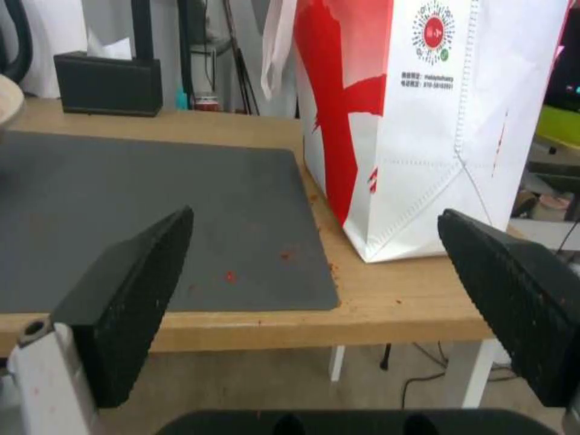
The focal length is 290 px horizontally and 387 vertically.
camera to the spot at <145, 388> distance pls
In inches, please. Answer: 42.5 in
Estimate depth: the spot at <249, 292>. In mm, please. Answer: 291 mm
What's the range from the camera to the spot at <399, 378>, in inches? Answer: 49.3 in
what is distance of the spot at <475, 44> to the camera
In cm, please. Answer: 29.4 cm
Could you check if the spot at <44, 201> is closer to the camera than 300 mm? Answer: nope
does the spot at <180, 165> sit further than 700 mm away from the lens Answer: nope
